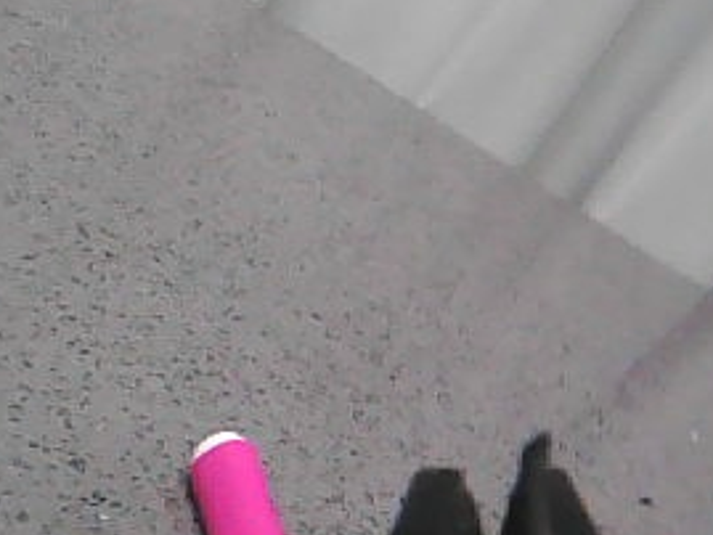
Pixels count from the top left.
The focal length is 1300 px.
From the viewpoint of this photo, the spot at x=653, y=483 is 465 millimeters away.
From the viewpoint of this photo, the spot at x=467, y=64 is 653 millimeters away.
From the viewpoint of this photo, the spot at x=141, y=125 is 456 millimeters away.
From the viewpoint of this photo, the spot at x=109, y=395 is 327 millimeters away.
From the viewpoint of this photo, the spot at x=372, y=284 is 463 millimeters away.
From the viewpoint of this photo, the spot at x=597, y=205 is 691 millimeters away.
